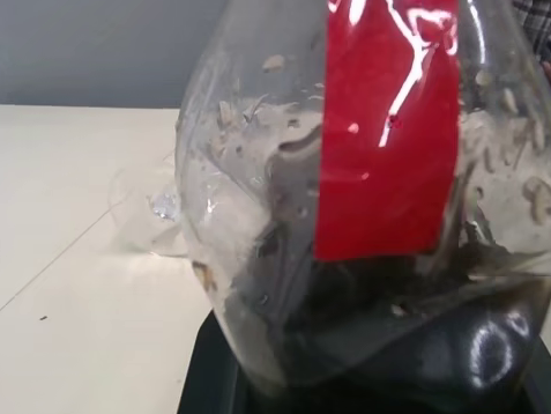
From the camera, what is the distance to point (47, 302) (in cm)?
28.6

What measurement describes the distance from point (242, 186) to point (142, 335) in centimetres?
19.8

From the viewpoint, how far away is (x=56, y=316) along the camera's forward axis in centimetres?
27.5

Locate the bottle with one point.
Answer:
(379, 138)

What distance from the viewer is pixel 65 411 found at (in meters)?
0.217

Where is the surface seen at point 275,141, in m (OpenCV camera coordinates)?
(0.000, -0.013, 0.088)

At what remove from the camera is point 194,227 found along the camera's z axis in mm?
94

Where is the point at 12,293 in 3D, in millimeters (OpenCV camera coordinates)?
(-163, 53, 294)

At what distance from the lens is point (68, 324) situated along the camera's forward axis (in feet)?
0.881

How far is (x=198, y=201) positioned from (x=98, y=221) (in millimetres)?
296

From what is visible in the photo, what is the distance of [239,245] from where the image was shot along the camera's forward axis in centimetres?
8.4

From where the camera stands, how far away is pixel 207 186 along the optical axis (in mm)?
91

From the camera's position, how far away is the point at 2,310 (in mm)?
280

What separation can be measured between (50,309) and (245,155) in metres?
0.241
